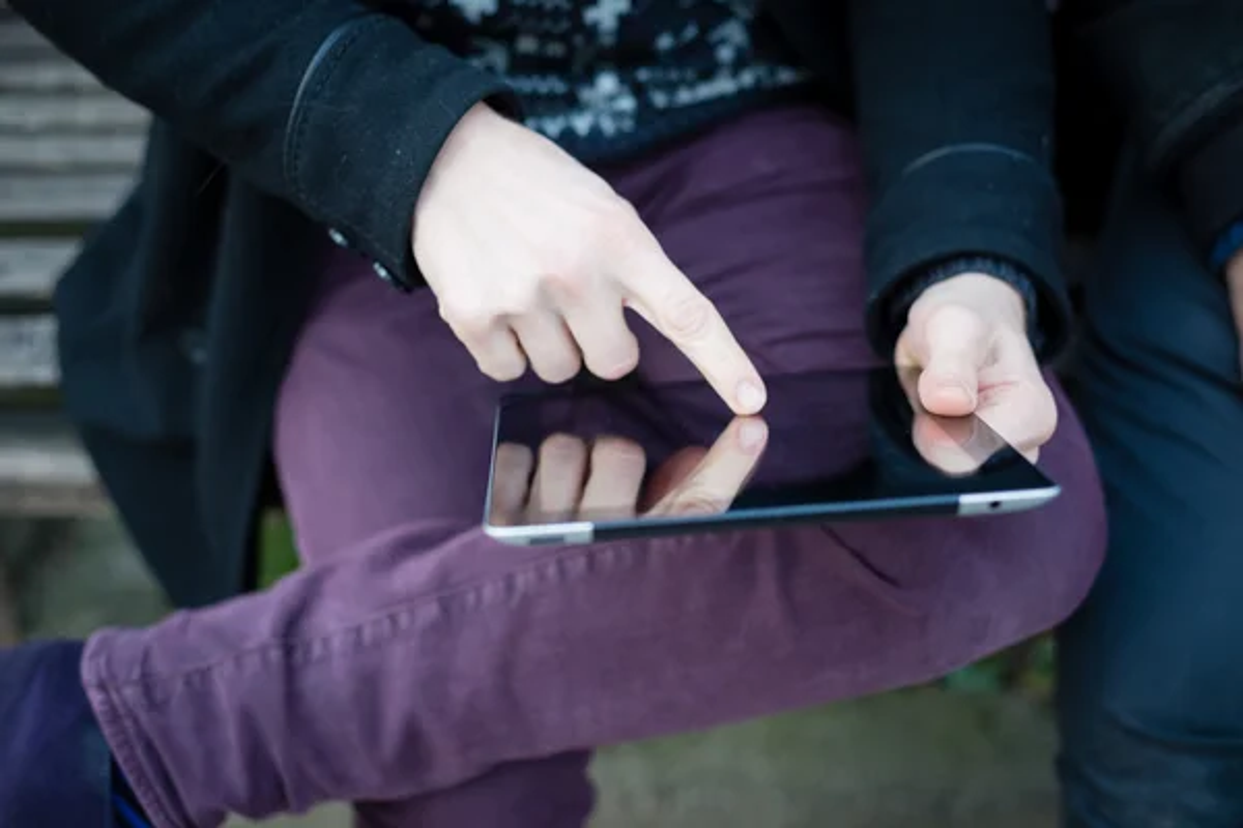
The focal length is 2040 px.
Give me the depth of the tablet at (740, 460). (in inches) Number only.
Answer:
27.1
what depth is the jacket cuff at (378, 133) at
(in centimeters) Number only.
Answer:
70.6
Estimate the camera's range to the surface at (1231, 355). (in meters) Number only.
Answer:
0.791
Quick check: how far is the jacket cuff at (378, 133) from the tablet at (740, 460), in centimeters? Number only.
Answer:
16.9
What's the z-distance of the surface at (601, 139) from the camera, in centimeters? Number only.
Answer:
83.0
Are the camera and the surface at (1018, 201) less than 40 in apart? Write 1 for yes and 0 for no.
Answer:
1
